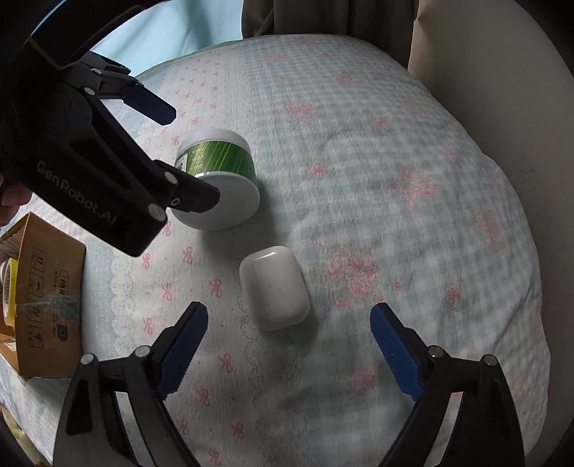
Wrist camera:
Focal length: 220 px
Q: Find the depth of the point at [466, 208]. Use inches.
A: 6.7
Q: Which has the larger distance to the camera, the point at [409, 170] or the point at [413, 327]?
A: point at [409, 170]
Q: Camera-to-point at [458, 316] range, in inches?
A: 5.4
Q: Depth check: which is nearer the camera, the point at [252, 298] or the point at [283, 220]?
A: point at [252, 298]
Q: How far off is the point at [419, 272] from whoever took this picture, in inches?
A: 6.1
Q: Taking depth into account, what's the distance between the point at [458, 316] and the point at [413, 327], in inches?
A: 1.9
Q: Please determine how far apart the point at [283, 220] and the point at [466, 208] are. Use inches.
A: 7.4
